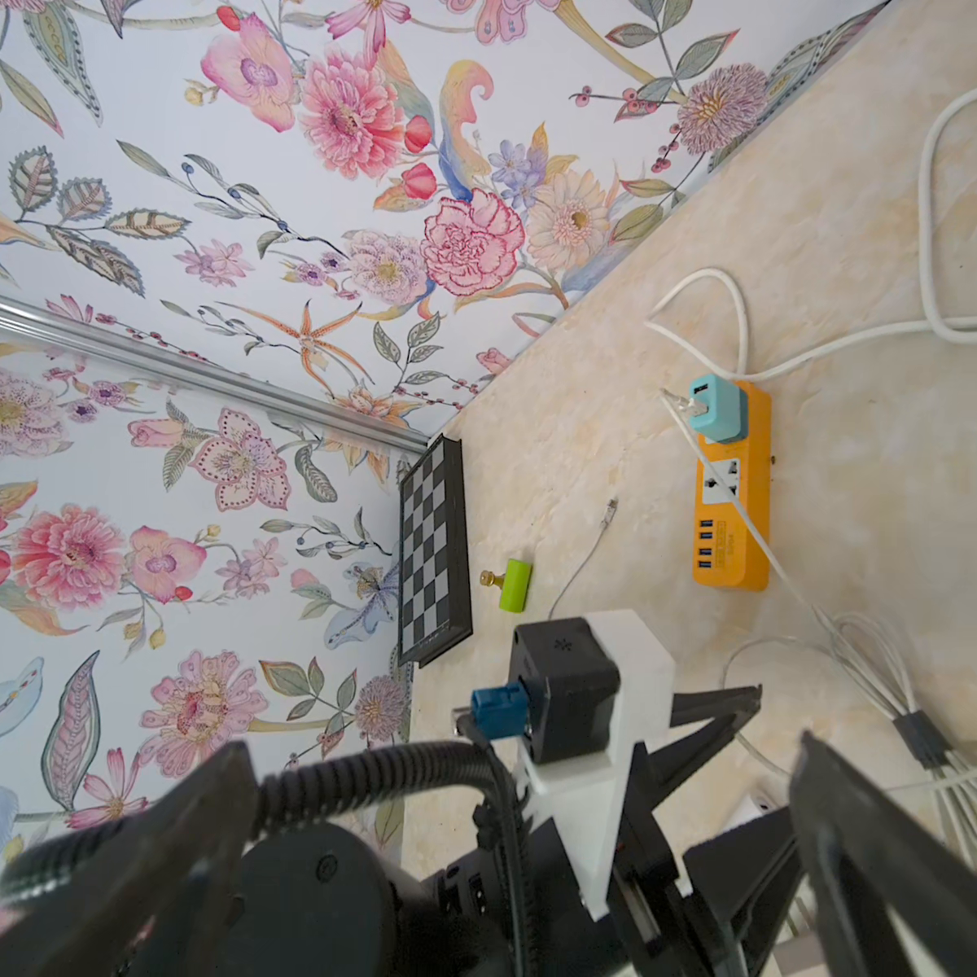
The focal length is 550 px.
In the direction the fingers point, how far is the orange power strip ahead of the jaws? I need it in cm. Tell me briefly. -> Around 28.7 cm to go.
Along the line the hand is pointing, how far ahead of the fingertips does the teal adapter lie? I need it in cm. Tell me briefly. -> 32.8 cm along the approach axis.
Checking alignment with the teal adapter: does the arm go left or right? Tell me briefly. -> Right, judging by the image.
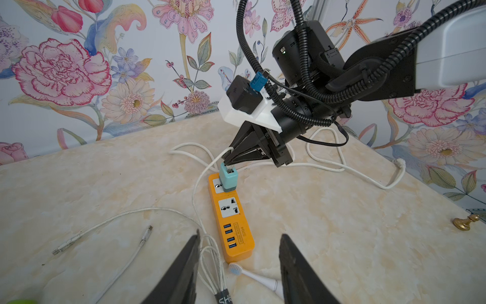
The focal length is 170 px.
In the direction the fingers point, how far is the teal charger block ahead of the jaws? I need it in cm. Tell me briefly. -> Around 19.6 cm to go.
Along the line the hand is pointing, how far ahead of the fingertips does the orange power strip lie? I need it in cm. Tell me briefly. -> 14.2 cm along the approach axis.
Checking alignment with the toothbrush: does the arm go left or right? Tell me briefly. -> Right, judging by the image.
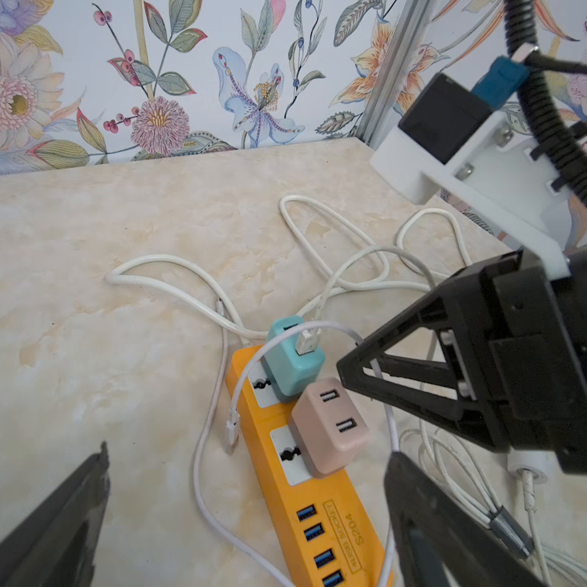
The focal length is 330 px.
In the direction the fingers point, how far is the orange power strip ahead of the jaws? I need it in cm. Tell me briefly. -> Around 3.6 cm to go.
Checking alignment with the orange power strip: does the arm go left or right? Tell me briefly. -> Right, judging by the image.
